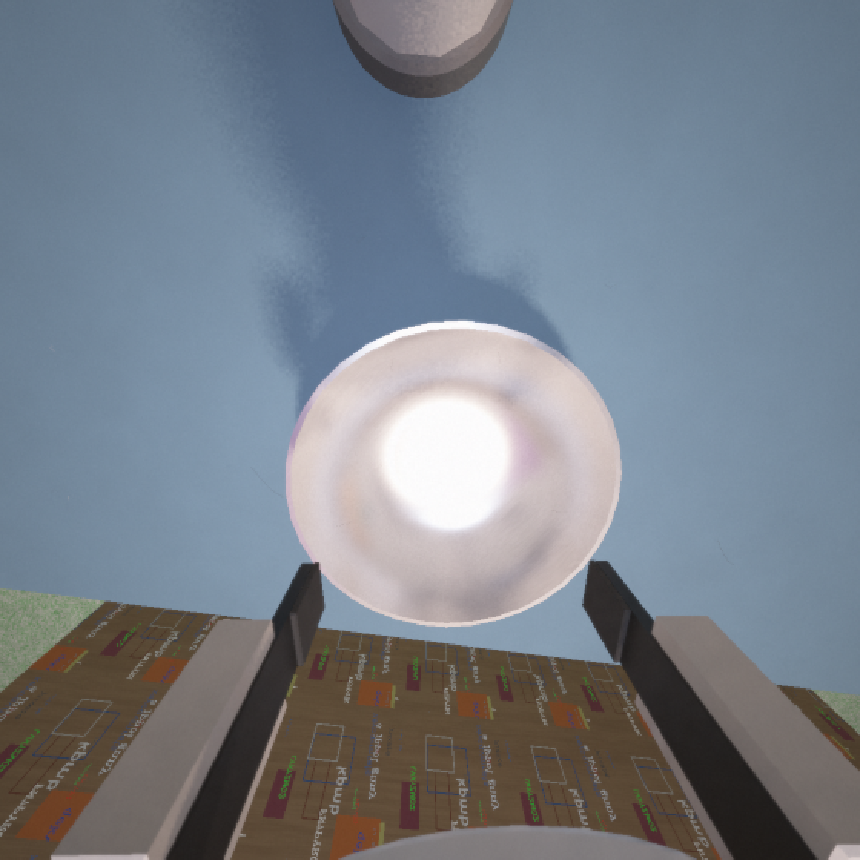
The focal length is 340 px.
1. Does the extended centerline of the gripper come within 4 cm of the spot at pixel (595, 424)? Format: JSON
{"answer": false}
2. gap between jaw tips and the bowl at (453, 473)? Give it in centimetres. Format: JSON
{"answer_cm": 11.7}
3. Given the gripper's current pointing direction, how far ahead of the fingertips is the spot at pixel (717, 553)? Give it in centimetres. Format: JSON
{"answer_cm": 12.2}
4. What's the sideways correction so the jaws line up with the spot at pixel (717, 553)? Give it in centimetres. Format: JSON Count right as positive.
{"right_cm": 22.2}
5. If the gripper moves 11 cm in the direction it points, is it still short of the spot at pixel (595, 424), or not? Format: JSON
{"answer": false}
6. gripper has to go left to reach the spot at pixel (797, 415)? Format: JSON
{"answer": false}
